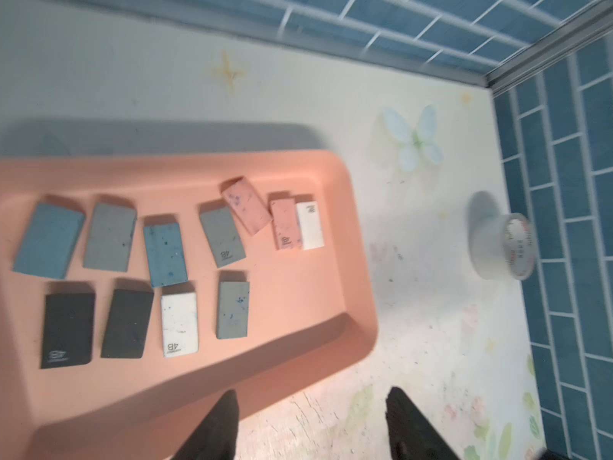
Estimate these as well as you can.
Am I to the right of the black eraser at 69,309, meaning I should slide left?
Yes

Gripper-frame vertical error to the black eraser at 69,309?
In the gripper's frame, the vertical correction needed to align with the black eraser at 69,309 is 2.4 centimeters down.

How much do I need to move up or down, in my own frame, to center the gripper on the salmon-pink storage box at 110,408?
8.9 centimeters down in the wrist view.

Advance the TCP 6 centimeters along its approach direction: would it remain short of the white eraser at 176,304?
Yes

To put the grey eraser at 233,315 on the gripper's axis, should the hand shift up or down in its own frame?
To aim directly at the grey eraser at 233,315, the end effector must shift, in its own frame, down.

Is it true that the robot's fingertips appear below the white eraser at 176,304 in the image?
Yes.

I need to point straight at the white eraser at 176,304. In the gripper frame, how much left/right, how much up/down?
Shift 10.4 centimeters to the left and 3.8 centimeters down.

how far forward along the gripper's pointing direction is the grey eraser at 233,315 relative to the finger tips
That'd be 10.5 centimeters.

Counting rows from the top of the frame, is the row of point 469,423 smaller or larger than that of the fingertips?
The row number is larger for point 469,423.

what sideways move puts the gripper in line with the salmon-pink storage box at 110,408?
It comes to 14.3 centimeters to the left.

